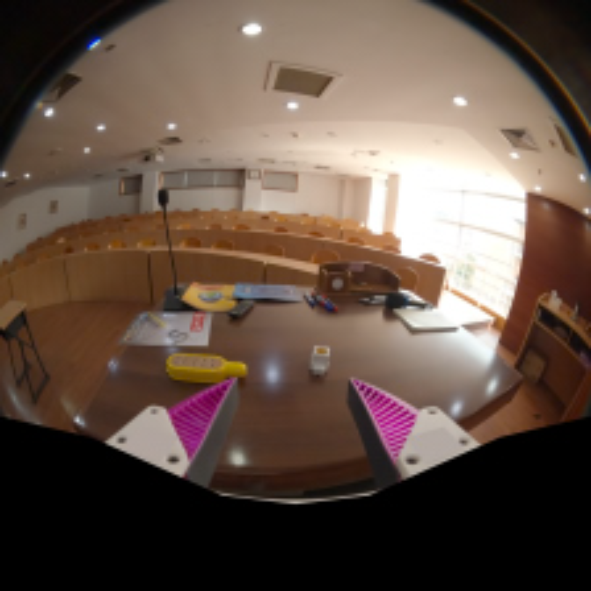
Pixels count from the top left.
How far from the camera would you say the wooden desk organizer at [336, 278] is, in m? 1.016
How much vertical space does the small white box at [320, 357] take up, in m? 0.037
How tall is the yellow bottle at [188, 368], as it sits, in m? 0.037
